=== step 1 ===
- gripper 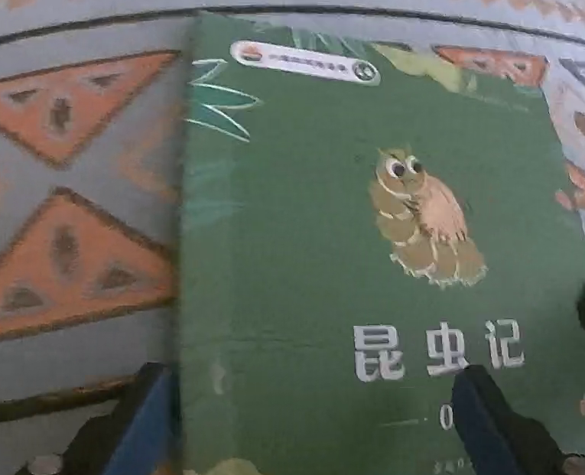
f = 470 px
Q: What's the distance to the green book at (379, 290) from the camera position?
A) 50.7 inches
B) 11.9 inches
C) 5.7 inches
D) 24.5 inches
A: C
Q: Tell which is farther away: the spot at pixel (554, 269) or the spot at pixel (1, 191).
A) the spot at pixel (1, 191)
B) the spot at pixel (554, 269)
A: B
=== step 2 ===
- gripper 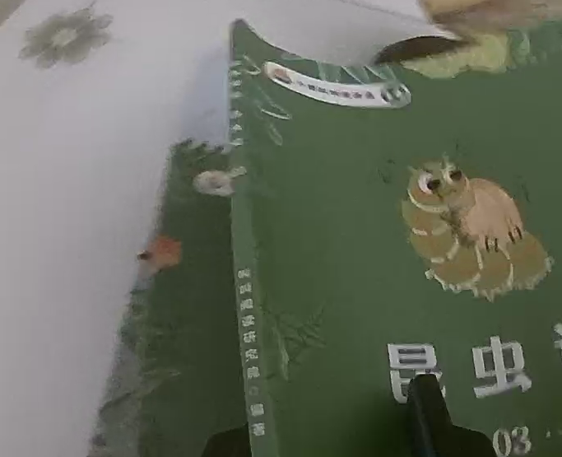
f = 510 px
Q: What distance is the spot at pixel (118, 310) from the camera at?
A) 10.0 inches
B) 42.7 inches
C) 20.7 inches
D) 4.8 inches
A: A
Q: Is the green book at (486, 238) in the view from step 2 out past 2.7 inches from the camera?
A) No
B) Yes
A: B
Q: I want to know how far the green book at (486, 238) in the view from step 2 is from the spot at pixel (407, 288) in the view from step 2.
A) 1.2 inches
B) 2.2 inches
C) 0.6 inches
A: A
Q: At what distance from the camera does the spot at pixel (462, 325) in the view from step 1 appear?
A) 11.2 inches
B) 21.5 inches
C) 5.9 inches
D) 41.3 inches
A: C
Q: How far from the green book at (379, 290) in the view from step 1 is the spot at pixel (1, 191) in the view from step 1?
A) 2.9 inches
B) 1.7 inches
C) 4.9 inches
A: C
